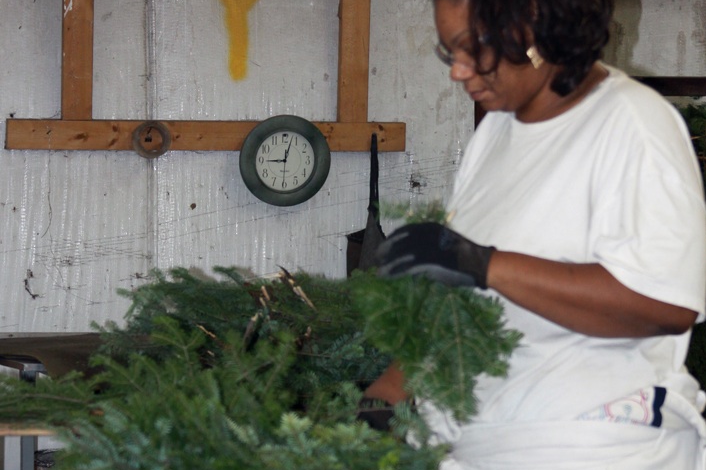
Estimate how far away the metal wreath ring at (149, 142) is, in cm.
612.1
